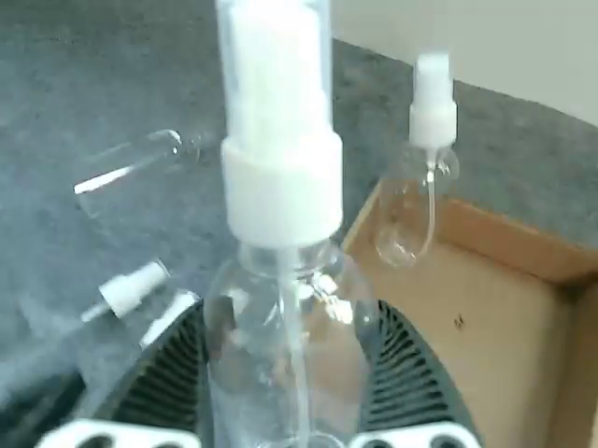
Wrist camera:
Note to self: check how much farther the spot at (450, 346) is from the camera than the spot at (264, 220). Answer in centimeters.
Answer: 18.5 centimetres.
Along the viewing direction, how far away is the spot at (132, 179) in centimeters?
Answer: 34.0 centimetres.
camera to the spot at (94, 103) distance pls
Answer in centimeters.
Answer: 39.1 centimetres.
Calculate the distance from the spot at (94, 103) to the spot at (423, 215). Answer in centimeters.
Answer: 31.8 centimetres.
What depth would a depth sensor at the camera report for the spot at (423, 215) in centimeters?
Answer: 25.8 centimetres.
Camera-to-spot at (244, 49) range in centimeters?
Answer: 6.8 centimetres.
What's the distance to the spot at (202, 215) from the camera position in centimeters?
Answer: 32.0 centimetres.
